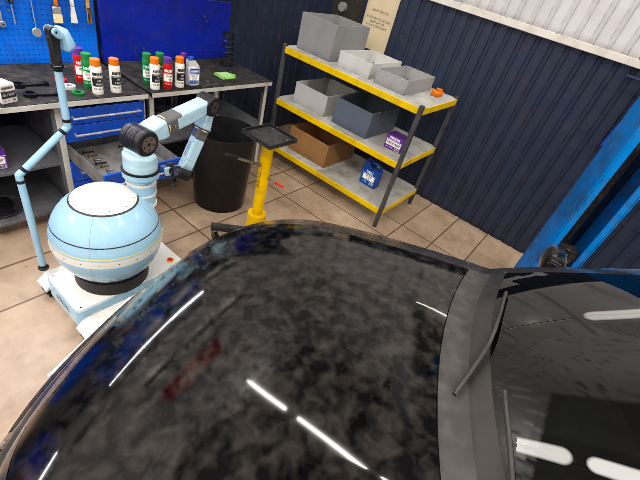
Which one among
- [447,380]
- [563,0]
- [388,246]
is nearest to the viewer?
[447,380]

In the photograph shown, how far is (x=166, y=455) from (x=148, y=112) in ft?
8.31

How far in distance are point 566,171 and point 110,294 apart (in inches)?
146.46

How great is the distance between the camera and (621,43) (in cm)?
289.7

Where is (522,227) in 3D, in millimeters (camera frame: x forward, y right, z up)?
(3827, 2029, 125)

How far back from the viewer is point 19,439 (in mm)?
1014

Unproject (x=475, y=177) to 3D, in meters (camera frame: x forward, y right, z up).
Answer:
(3.925, 1.598, 0.642)

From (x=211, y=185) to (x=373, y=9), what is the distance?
100.85 inches

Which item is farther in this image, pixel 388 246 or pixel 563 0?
pixel 563 0

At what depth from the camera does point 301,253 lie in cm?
160.2

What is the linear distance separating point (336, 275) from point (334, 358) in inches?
15.56

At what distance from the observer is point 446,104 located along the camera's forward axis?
130.45 inches

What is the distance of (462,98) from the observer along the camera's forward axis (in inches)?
147.22

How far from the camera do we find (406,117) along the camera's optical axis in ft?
13.64

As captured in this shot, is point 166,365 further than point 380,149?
No

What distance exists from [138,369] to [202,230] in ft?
6.62

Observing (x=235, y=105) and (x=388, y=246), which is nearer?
(x=388, y=246)

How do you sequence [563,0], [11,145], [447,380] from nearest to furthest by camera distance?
[447,380]
[11,145]
[563,0]

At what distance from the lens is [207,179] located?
9.960ft

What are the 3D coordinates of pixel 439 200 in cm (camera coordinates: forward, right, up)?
(427.1, 133.6, 44.2)

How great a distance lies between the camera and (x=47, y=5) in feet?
8.11

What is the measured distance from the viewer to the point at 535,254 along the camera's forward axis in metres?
2.50

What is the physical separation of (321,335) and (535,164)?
3.24 meters
